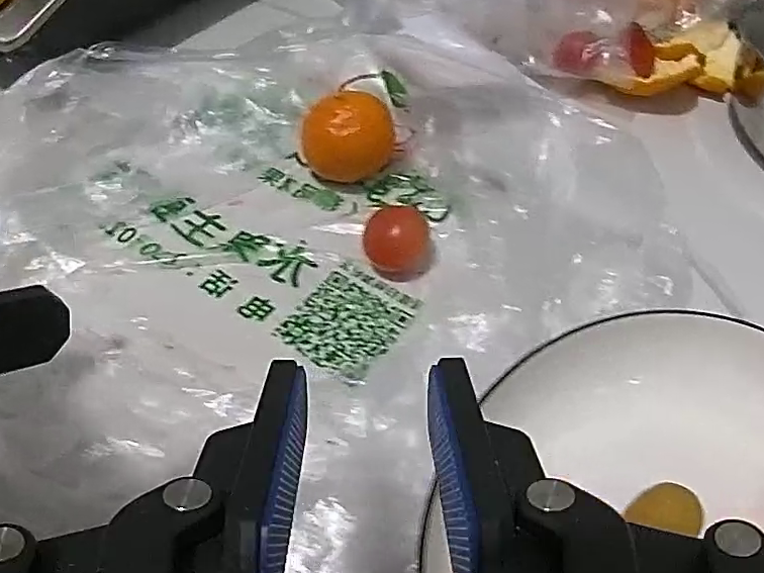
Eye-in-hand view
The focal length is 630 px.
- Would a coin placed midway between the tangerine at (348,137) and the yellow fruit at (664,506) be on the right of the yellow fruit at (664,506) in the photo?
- No
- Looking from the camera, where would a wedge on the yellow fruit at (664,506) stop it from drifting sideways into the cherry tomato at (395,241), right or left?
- Left
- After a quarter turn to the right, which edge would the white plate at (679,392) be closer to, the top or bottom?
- Bottom
